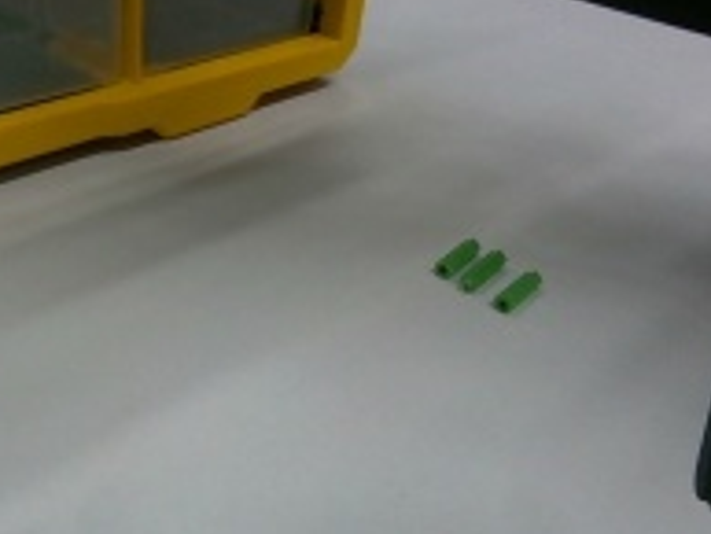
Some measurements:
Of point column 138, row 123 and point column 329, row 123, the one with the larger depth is point column 329, row 123.
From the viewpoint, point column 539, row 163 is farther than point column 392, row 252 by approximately 9cm.
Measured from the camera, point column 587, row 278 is 30cm away.
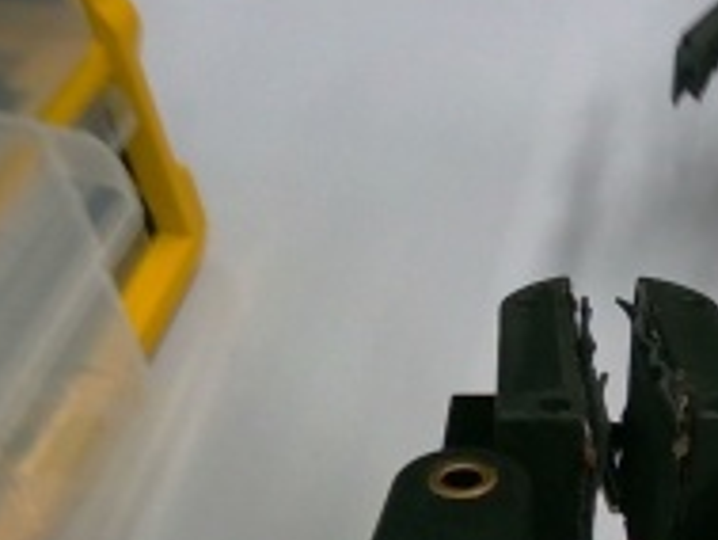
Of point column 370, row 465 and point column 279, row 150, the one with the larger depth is point column 279, row 150.
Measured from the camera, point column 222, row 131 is 46cm away.
